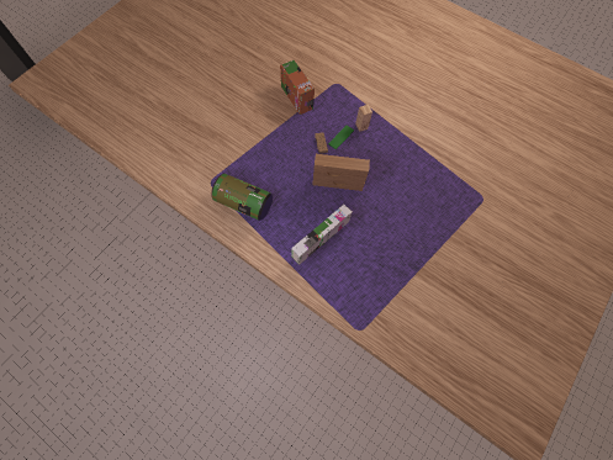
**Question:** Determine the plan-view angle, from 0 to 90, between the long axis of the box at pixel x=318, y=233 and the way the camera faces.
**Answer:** 44 deg

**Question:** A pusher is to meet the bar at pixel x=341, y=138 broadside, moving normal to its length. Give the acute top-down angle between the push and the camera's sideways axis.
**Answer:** 37 deg

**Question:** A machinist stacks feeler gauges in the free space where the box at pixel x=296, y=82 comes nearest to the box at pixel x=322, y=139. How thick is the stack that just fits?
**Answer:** 7.2 cm

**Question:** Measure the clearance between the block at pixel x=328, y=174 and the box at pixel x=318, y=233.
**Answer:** 6.6 cm

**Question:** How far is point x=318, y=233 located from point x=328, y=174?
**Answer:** 14.2 cm

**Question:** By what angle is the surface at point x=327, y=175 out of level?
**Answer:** 89 deg

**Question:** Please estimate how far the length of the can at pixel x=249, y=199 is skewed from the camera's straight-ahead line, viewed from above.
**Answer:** 69 deg

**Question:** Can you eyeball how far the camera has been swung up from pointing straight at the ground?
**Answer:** 22 deg

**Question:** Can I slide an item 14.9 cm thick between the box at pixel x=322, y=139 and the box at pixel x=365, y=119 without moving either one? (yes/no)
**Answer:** No

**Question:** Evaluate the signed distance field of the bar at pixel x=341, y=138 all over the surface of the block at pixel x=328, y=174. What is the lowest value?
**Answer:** 7.7 cm

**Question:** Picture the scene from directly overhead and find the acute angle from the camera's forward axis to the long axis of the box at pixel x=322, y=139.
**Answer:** 13 deg

